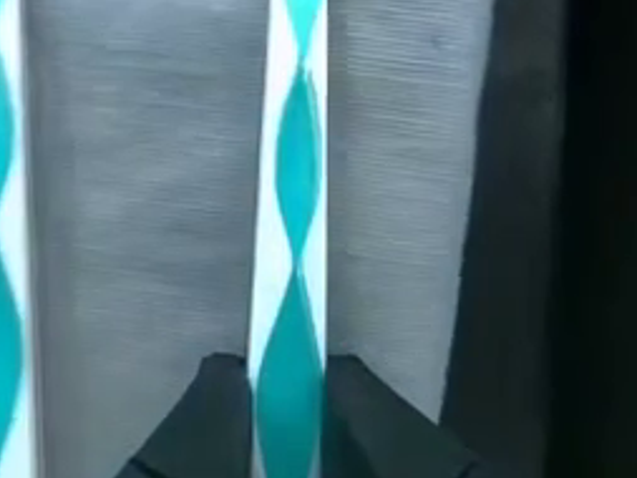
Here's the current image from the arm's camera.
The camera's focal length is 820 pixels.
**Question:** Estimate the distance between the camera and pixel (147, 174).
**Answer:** 0.128 metres

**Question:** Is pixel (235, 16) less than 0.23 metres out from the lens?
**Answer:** yes

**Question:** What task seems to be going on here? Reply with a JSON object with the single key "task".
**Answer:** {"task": "gripping a teal and white strip"}

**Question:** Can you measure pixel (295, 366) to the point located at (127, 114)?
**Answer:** 0.047 metres

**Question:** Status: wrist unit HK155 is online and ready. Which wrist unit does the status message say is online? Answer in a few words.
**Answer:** HK155

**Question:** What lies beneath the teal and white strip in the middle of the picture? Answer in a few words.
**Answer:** A grey surface

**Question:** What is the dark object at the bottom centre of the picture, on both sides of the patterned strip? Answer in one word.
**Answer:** Gripper

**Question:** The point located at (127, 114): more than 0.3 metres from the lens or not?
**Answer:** no

